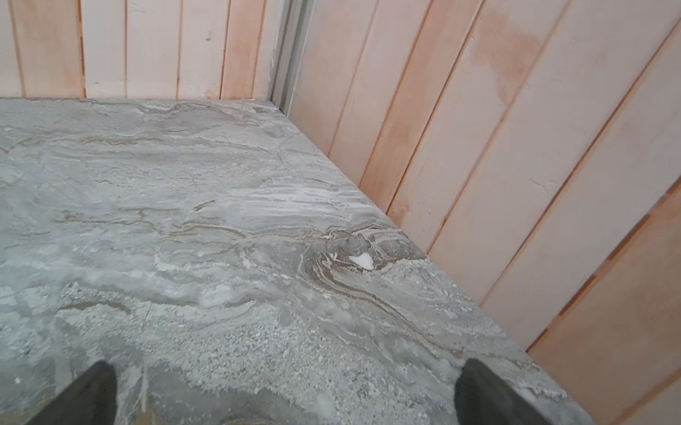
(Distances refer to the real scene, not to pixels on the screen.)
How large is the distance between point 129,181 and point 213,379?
0.625ft

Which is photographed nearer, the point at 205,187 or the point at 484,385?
the point at 484,385

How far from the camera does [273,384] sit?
0.210m

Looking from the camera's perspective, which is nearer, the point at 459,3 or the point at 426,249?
the point at 459,3

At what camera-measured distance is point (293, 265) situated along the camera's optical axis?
286 mm

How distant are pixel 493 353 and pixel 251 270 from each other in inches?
7.36

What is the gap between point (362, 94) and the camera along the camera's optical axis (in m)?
0.464

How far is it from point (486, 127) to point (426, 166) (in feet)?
0.250

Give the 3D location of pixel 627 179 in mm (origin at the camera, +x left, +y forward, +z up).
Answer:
(-204, 293, 25)

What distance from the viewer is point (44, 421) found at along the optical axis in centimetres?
6.6

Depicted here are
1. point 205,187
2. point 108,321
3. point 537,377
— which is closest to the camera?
point 108,321

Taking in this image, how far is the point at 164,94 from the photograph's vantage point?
18.51 inches

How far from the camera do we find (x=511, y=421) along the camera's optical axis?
0.289ft

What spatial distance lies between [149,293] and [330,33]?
406 mm

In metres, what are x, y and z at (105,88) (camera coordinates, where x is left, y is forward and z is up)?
(0.314, 0.419, 0.154)

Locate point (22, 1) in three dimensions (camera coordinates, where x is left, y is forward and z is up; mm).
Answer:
(349, 322, 217)

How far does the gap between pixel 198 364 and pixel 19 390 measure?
0.281ft

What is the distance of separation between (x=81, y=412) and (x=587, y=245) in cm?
34.8

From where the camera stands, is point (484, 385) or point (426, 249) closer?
point (484, 385)

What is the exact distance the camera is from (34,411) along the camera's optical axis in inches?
6.12

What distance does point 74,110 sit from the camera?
13.69 inches

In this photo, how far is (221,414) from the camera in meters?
0.188

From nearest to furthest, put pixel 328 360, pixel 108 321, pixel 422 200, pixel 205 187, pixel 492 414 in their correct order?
pixel 492 414, pixel 108 321, pixel 328 360, pixel 205 187, pixel 422 200
